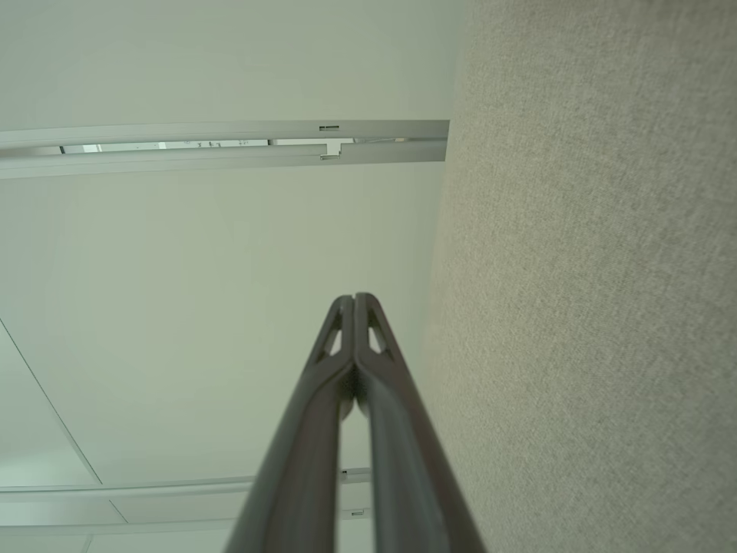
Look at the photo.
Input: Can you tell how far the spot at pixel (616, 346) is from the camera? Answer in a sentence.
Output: The camera is separated from the spot at pixel (616, 346) by 17.6 cm.
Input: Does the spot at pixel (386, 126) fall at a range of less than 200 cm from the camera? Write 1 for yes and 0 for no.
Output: 1
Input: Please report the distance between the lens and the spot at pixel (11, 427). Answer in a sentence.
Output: The spot at pixel (11, 427) lies at roughly 86.9 cm from the camera.
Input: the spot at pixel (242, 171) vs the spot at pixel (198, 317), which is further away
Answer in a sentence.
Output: In this photo, of the spot at pixel (242, 171) and the spot at pixel (198, 317), the more distant one is the spot at pixel (198, 317).
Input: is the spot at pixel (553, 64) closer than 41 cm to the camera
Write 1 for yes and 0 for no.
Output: 1
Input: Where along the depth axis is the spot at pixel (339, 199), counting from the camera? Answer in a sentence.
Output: From the viewpoint of this photo, the spot at pixel (339, 199) is 70.7 cm away.
